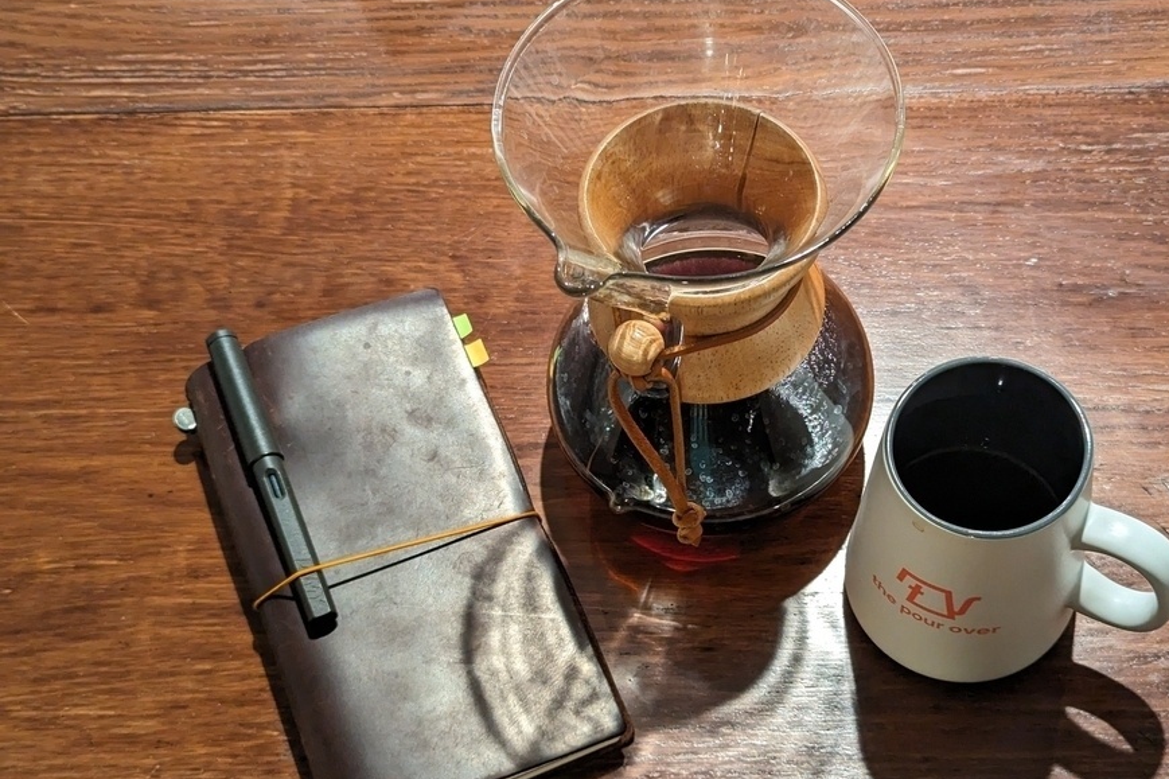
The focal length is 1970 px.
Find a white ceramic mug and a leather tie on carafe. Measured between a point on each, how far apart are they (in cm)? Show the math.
White ceramic mug: pixel (993, 528), depth ≈ 74.3 cm
Leather tie on carafe: pixel (653, 370), depth ≈ 69.2 cm
Gap across the image ≈ 14.0 cm
Depth gap = 74.3 - 69.2 = 5.1 cm
Straight-line distance = √(gap across the image² + depth gap²) = √(14.0² + 5.1²) = 14.9 cm
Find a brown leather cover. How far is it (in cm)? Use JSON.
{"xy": [421, 614], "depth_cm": 75.4}
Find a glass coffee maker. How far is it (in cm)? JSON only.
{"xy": [701, 226], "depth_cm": 76.4}
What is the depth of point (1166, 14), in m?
0.916
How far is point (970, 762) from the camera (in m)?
0.744
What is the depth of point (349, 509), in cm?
77.3
